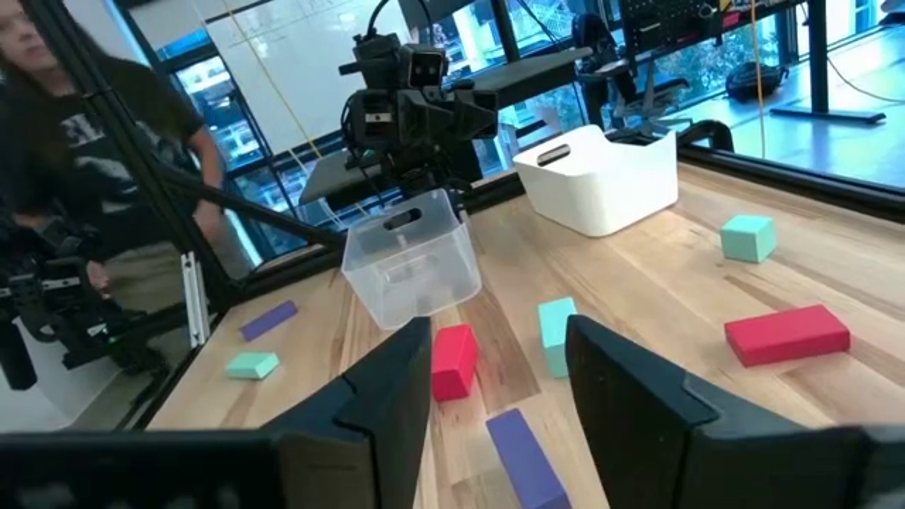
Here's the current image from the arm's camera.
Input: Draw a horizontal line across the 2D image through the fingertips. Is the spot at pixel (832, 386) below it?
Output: Yes.
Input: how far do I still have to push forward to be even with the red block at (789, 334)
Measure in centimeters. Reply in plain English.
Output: Looking down the gripper's axis, the fingertips are behind the red block at (789, 334) by 15.7 centimeters.
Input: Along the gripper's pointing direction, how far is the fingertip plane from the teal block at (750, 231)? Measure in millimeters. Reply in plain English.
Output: To be level with the teal block at (750, 231), the gripper must still advance 267 millimeters.
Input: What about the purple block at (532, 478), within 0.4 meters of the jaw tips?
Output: Yes.
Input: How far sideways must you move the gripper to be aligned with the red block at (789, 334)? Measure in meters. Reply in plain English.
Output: The lateral offset of the red block at (789, 334) from the gripper fingertips is 0.198 meters to the right.
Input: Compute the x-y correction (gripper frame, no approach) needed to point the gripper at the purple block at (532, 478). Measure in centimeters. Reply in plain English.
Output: To center the purple block at (532, 478) on the tool axis, the gripper moves 3.0 centimeters to the right and 15.4 centimeters down.
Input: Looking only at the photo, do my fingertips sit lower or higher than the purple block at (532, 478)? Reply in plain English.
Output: In the photo, the fingertips appear higher than the purple block at (532, 478).
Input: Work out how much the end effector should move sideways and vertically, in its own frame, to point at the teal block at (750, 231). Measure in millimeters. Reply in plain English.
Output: The in-plane displacement from the gripper axis to the teal block at (750, 231) amounts to 229 millimeters to the right and 58 millimeters down.
